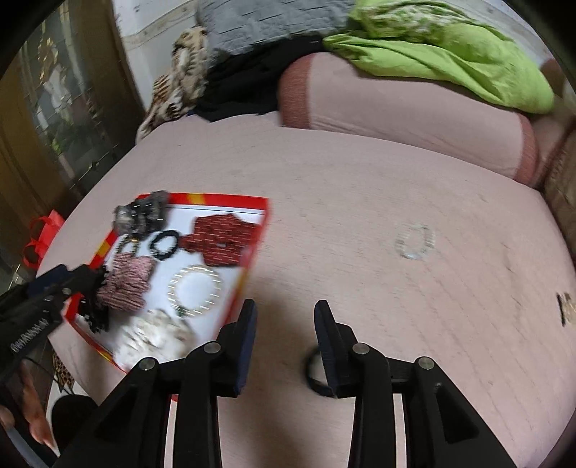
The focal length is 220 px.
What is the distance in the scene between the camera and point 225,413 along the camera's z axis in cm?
16.0

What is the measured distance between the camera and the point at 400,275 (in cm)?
23.8

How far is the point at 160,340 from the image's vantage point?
17.7 cm

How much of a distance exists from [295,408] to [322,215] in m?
0.245

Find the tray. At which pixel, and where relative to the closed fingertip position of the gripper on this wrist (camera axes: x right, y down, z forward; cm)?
(260,230), offset (-3.1, -5.9, 14.0)

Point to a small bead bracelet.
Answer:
(414, 241)

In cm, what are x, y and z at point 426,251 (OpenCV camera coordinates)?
(19.0, 0.3, 25.3)

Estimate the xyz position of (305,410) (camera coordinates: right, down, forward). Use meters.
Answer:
(0.019, 0.145, 0.159)

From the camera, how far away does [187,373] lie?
6.2 centimetres

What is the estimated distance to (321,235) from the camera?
0.285 meters

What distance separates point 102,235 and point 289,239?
1.248 feet

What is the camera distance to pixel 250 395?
172 millimetres

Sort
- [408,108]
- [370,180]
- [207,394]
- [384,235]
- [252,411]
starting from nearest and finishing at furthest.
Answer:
1. [207,394]
2. [252,411]
3. [384,235]
4. [370,180]
5. [408,108]

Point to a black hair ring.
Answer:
[311,370]

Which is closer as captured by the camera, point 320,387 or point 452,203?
point 320,387

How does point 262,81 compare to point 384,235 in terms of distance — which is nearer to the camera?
point 384,235

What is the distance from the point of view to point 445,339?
180 mm

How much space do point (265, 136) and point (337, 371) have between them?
0.539m

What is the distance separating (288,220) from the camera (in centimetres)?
30.6

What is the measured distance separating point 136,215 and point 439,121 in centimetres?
66.3
